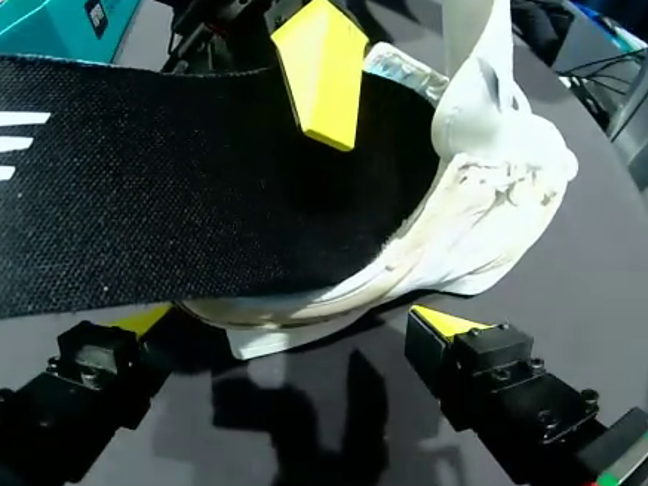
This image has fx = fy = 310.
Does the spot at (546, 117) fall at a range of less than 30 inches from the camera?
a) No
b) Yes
b)

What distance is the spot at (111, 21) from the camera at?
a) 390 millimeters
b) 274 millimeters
b)

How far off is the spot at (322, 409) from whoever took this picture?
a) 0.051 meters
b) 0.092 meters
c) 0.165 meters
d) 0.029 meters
c)

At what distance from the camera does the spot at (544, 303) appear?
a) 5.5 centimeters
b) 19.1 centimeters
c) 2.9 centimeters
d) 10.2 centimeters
b)

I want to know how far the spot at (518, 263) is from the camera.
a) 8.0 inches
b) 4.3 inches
a)

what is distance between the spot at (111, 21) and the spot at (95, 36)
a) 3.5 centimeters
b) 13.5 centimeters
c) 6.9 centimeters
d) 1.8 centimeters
c)

